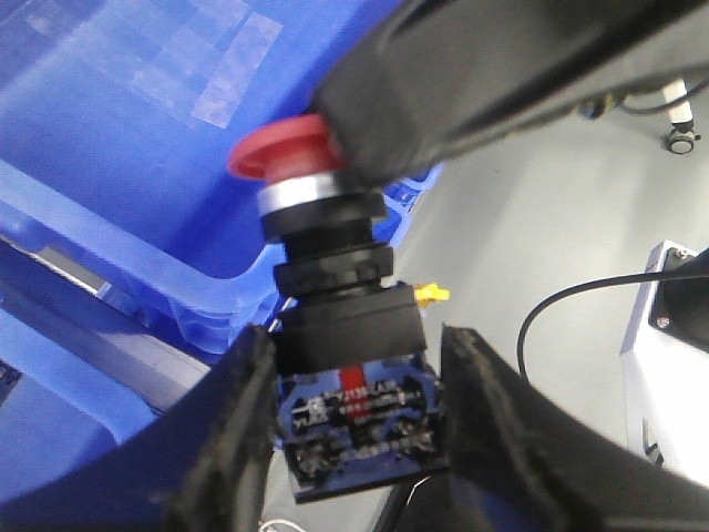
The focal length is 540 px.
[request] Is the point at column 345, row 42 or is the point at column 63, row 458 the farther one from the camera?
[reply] the point at column 345, row 42
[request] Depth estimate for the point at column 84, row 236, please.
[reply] 24 centimeters
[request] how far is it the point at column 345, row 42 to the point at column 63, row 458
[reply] 40 centimeters
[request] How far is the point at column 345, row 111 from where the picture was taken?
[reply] 11 centimeters
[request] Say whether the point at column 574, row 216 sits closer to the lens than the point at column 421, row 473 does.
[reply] no
